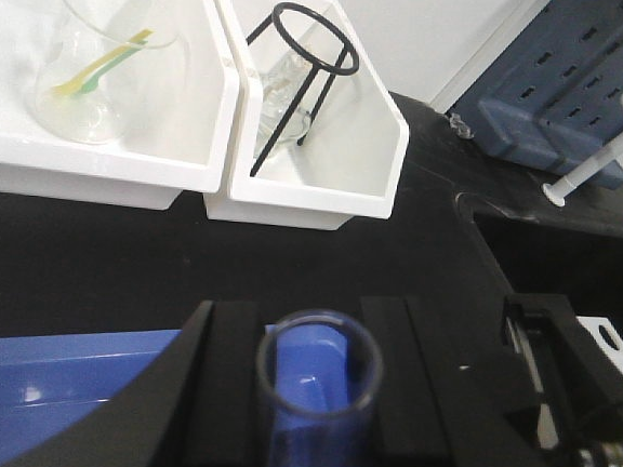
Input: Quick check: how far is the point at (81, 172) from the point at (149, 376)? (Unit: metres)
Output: 0.250 m
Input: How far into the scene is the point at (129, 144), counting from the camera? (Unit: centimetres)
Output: 39.6 cm
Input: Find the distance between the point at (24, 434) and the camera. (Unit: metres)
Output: 0.264 m
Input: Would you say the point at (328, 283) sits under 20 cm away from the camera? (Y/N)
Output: N
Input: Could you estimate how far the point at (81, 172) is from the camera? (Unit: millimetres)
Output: 306 mm
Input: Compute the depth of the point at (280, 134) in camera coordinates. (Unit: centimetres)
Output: 44.0 cm
